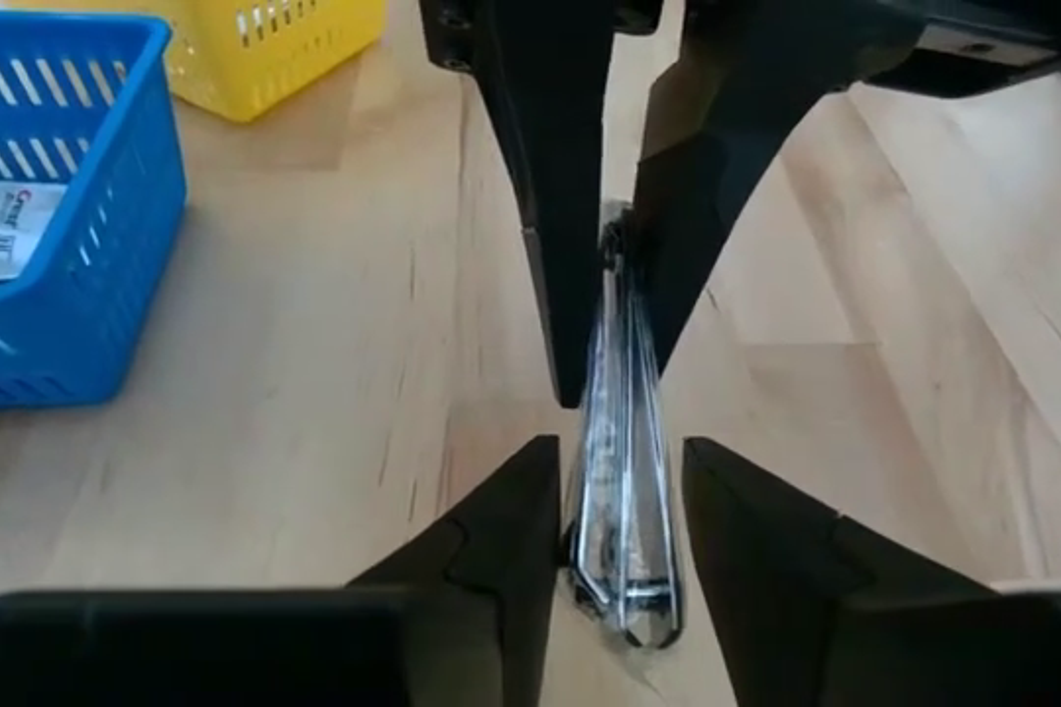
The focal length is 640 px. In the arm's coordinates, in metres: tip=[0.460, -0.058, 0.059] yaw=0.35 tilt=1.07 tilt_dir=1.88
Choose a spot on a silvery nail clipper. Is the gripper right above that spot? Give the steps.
Silvery nail clipper: at (617, 452)
Spot straight below the gripper: (625, 470)
Offset right in the image ≈ -0.002 m
Offset up in the image ≈ -0.002 m
Image right, in the arm's axes = (cos(yaw), sin(yaw)) = (cos(0.35), sin(0.35)) = (0.939, 0.343)
Image up, in the arm's axes = (-sin(yaw), cos(yaw)) = (-0.343, 0.939)
Move = offset right · image right + offset up · image up = -0.002 · (0.939, 0.343) + (-0.002) · (-0.343, 0.939) = (-0.001, -0.003) m
Target = tip + move = (0.460, -0.058) + (-0.001, -0.003) = (0.459, -0.061) m
Distance to move = √((-0.001)² + (-0.003)²) = 0.003 m
Lined up (within 0.02 m)? 0.003 < 0.02, so yes
